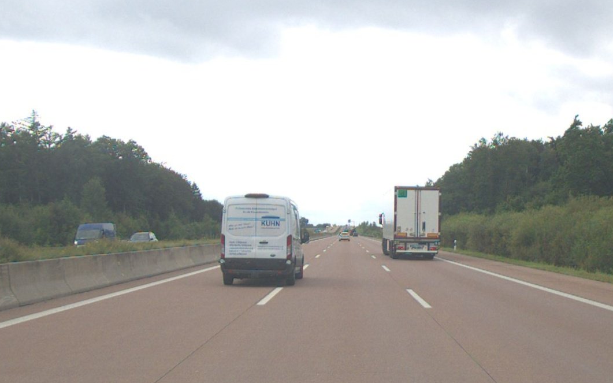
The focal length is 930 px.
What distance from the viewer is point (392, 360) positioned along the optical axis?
1094cm

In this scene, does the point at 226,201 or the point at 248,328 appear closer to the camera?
the point at 248,328

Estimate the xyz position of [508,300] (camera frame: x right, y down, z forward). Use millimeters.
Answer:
(4558, 2339, 20769)

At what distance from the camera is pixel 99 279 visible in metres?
24.6

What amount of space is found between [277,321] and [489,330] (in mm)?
3626

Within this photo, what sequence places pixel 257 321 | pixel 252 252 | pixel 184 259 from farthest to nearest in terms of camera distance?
pixel 184 259
pixel 252 252
pixel 257 321

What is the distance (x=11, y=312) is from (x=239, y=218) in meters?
7.32

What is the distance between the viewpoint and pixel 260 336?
13.5m

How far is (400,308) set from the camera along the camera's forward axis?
18547mm

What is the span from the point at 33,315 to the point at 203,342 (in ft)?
16.6

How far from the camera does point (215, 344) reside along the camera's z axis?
12447mm

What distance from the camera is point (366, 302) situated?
19.8 metres

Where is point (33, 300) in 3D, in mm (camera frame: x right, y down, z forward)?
(-5541, 2128, 19321)

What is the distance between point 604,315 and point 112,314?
902cm

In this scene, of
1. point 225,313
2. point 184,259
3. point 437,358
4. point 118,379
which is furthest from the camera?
point 184,259

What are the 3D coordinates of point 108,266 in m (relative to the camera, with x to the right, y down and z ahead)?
(-5.44, 1.97, 26.08)

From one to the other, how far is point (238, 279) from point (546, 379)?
14249 mm

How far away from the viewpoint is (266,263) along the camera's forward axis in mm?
23410

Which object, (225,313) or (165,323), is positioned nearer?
(165,323)

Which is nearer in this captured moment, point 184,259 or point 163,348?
point 163,348

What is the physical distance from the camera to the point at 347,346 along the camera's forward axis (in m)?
12.3

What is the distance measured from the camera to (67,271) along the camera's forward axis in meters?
22.2

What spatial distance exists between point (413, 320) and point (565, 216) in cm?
4465
